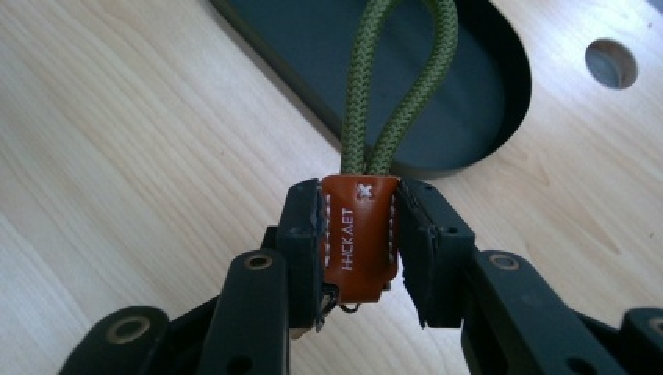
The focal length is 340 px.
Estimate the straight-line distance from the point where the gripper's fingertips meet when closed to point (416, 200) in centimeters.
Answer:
3.0

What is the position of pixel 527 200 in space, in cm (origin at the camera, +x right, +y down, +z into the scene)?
(14.9, 1.0, 25.6)

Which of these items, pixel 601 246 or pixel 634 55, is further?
pixel 634 55

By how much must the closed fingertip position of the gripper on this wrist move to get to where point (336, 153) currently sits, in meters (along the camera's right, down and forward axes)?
(-0.004, -0.031, 0.134)

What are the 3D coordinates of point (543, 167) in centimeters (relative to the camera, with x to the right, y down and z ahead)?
(16.6, -1.5, 26.3)

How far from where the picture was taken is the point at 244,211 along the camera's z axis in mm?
229

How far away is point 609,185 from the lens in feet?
0.875

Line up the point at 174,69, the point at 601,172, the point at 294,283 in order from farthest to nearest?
the point at 601,172 → the point at 174,69 → the point at 294,283

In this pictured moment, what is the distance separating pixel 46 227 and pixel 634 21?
495 mm

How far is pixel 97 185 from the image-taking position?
0.222 meters

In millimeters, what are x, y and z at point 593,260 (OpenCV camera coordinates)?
(196, 55, 251)

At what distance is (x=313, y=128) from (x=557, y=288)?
211mm

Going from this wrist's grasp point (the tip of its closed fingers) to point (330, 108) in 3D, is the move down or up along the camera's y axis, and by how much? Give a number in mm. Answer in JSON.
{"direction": "up", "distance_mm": 59}

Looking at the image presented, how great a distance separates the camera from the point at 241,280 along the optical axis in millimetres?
63

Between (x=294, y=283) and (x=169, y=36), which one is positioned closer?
(x=294, y=283)

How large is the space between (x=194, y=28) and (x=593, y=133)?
326mm

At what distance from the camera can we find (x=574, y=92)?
28.2 centimetres

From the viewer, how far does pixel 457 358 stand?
22.4cm

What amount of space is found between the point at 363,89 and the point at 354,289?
54 millimetres

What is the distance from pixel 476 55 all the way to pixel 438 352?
22.9 centimetres

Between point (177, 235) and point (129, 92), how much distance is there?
0.108 m

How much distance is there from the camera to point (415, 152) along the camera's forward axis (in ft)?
0.827

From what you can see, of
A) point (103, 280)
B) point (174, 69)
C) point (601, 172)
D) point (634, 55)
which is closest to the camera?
point (103, 280)

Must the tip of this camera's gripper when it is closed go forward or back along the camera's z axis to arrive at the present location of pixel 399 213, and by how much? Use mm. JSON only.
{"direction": "back", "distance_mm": 22}

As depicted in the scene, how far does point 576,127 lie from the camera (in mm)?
274

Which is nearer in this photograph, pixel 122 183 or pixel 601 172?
pixel 122 183

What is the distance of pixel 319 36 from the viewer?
265mm
